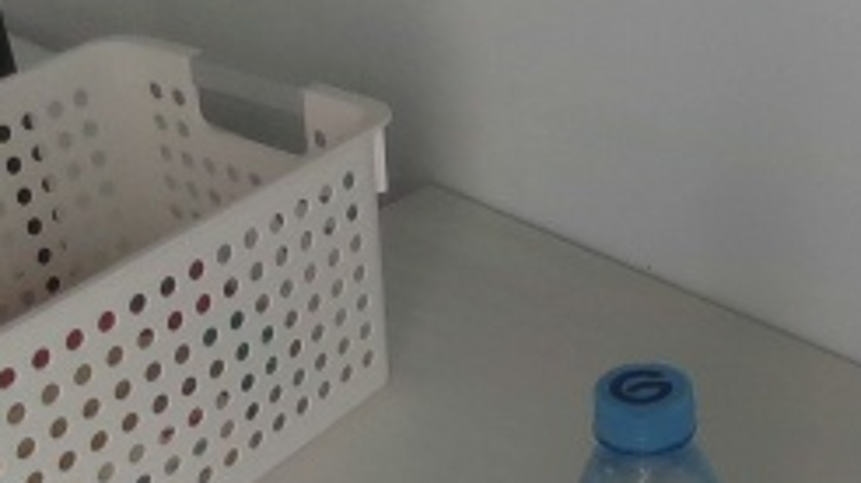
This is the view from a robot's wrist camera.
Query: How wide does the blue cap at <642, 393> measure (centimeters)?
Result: 3.1 cm
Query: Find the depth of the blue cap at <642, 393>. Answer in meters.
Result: 0.505 m
